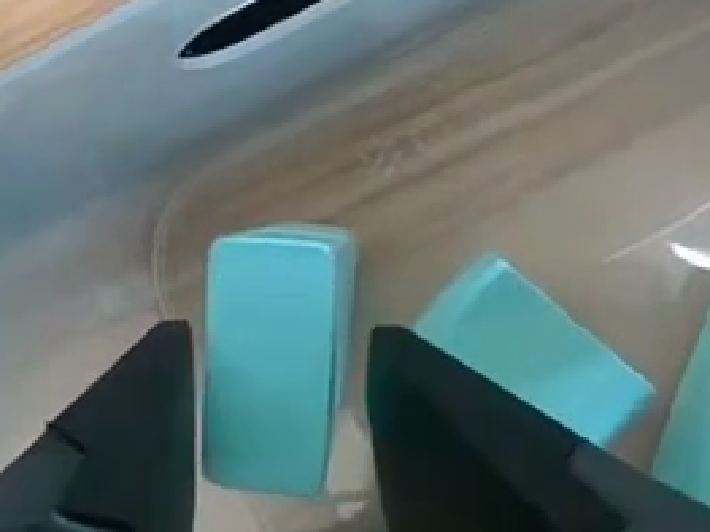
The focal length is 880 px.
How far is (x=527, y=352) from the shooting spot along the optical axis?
132 millimetres

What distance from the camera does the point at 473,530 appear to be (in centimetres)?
7.7

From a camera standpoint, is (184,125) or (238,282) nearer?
(238,282)

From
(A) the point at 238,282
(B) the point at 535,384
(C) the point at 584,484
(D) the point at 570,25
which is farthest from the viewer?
(D) the point at 570,25

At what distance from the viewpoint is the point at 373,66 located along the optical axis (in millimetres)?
160

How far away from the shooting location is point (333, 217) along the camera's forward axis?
0.535 ft

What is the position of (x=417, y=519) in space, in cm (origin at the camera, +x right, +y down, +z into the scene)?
(0.6, 2.5, 9.0)

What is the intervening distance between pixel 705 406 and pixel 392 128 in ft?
0.22

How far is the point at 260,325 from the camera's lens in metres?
0.10

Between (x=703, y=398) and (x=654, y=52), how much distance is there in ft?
0.20

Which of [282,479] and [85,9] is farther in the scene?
[85,9]

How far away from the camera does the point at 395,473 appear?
0.10m

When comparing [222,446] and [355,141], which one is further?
[355,141]

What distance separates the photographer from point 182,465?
86mm

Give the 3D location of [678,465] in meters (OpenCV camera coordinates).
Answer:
(0.049, 0.031, 0.145)

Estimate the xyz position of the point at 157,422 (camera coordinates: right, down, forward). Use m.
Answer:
(-0.018, 0.014, 0.078)

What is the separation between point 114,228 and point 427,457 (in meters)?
0.10

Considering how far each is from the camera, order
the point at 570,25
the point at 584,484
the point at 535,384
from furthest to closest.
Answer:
1. the point at 570,25
2. the point at 535,384
3. the point at 584,484

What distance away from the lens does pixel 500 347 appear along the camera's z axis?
132 millimetres

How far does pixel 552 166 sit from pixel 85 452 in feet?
0.37

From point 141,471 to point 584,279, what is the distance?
11.1cm

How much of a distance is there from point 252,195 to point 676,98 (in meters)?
0.08

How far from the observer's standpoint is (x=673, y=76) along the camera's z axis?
0.527 feet
